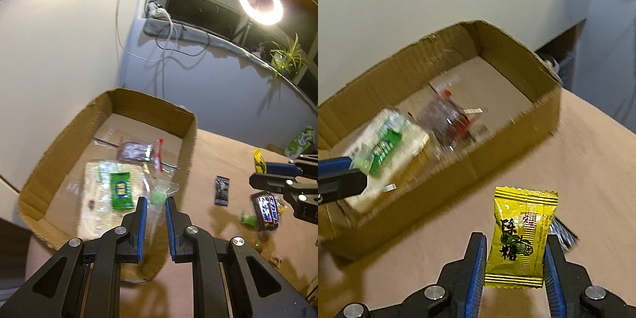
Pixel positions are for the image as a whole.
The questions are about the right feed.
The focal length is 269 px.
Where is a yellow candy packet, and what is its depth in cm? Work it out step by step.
Position in the image: (519, 236)
Opposite edges: (492, 235), (545, 241)
Span in pixels = √((545 - 492)² + (241 - 235)²) = 53 px
Physical span ≈ 2.3 cm
Distance = focal length · physical span / span in pixels = 269 · 2.3 / 53 = 11.7 cm
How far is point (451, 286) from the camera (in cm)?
8.2
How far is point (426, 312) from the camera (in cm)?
6.7
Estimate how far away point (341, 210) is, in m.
0.242
